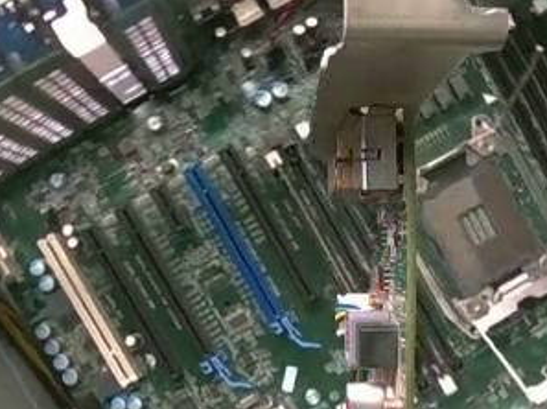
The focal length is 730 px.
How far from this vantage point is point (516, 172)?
0.38 m

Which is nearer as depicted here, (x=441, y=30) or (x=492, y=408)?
(x=441, y=30)

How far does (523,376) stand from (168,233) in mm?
202

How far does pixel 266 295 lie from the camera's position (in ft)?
1.22

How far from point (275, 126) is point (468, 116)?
101 mm

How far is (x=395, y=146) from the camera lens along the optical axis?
134mm

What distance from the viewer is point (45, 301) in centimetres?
37.9

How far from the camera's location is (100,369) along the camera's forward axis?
377mm

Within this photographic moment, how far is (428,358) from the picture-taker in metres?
0.37

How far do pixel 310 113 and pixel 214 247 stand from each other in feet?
0.28

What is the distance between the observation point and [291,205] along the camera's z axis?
38.1 centimetres

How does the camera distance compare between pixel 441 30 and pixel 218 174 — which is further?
pixel 218 174

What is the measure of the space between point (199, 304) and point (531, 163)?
190mm

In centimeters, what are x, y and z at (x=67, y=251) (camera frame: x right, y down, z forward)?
(-10.4, 2.4, 37.3)

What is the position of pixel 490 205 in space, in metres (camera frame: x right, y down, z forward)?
(0.114, 0.001, 0.377)

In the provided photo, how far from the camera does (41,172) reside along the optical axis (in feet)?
1.27

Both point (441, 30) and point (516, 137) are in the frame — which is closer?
point (441, 30)

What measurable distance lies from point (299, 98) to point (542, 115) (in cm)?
12.7

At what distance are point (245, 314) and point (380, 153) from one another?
25.4 cm

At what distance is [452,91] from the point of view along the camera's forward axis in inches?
15.05

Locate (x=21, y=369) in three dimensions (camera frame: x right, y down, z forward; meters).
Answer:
(-0.125, 0.082, 0.359)
